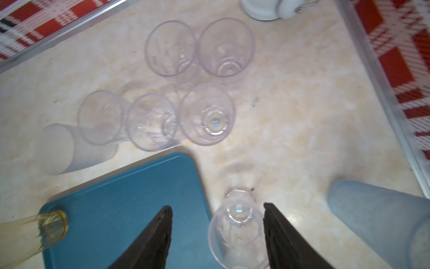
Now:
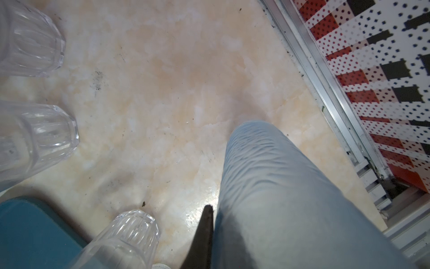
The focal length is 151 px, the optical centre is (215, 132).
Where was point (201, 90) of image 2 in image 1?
[319, 127]
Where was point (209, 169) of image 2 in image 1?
[308, 182]
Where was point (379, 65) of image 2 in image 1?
out of view
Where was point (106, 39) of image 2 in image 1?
[268, 81]
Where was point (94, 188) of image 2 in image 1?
[225, 165]
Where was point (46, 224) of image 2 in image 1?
[187, 176]
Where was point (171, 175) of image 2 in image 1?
[279, 176]
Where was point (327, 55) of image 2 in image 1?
[416, 132]
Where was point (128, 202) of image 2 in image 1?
[242, 184]
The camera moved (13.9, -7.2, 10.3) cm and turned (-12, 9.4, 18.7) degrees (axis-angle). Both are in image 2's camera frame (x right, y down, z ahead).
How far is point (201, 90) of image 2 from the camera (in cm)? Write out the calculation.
Same point in image 1: (319, 127)
Lens distortion: small
With the camera's turn undone = (319, 127) rotated by (12, -9.4, -18.7) degrees = (279, 69)
Parallax in x = 279 − 201 = 78 px
Pixels from centre = 279 − 215 = 64 px
Depth = (focal length × move right − pixels from centre × move ahead) ÷ parallax = (151 × 13.9 − 64 × 10.3) ÷ 78 = (2098.9 − 659.2) ÷ 78 = 1439.7 ÷ 78 = 18.5 cm
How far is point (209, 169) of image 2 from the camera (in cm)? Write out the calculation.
Same point in image 1: (308, 182)
Lens distortion: small
With the camera's turn undone = (308, 182) rotated by (12, -9.4, -18.7) degrees = (280, 122)
Parallax in x = 280 − 209 = 71 px
Pixels from centre = 280 − 215 = 65 px
Depth = (focal length × move right − pixels from centre × move ahead) ÷ parallax = (151 × 13.9 − 65 × 10.3) ÷ 71 = (2098.9 − 669.5) ÷ 71 = 1429.4 ÷ 71 = 20.1 cm
